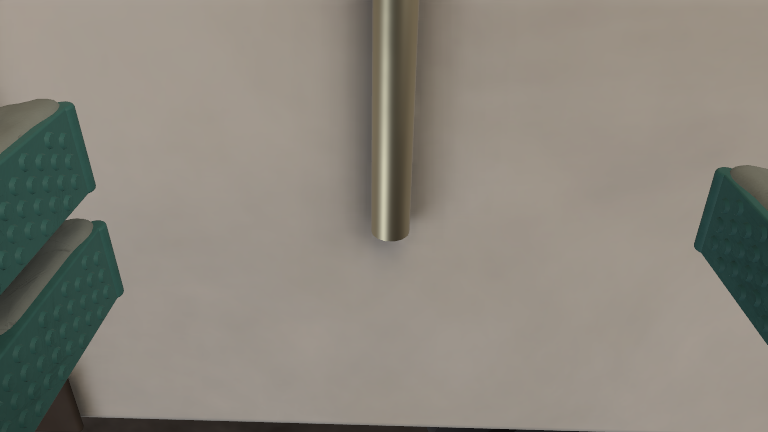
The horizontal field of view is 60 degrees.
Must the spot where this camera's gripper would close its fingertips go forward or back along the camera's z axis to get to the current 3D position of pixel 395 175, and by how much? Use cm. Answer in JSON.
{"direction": "forward", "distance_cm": 5.7}

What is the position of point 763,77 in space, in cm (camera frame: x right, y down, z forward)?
(10.6, -3.9, 18.4)

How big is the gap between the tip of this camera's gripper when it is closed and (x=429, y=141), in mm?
68

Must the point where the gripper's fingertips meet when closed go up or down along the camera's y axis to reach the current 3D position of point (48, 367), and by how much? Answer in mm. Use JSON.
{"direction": "down", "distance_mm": 29}

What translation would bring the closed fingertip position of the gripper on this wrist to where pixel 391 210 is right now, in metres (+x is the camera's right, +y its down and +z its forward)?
(-0.001, 0.001, 0.063)

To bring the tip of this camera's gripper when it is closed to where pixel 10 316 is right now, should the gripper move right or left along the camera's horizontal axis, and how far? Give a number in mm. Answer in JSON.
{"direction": "left", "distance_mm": 65}

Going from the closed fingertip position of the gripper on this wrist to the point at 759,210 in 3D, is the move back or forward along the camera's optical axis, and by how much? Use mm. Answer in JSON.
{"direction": "back", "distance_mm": 20}

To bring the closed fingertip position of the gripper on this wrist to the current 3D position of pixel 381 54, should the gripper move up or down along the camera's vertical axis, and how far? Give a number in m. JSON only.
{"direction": "up", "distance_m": 0.040}

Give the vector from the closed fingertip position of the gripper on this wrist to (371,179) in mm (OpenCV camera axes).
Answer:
(-7, -9, 64)

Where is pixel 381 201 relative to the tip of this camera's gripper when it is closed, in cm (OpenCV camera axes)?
(-0.4, -0.2, 6.3)

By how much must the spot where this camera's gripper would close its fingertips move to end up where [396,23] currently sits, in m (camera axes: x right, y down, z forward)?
(0.000, -0.046, 0.034)

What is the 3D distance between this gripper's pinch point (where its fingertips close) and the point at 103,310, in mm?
64

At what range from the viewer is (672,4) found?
0.174 metres

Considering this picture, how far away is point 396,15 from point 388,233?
66 millimetres

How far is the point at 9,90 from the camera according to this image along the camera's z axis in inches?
7.54

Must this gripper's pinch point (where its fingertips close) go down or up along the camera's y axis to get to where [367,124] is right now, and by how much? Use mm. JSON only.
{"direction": "up", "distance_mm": 25}

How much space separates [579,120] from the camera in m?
0.192

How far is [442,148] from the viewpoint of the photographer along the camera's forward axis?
0.198 metres
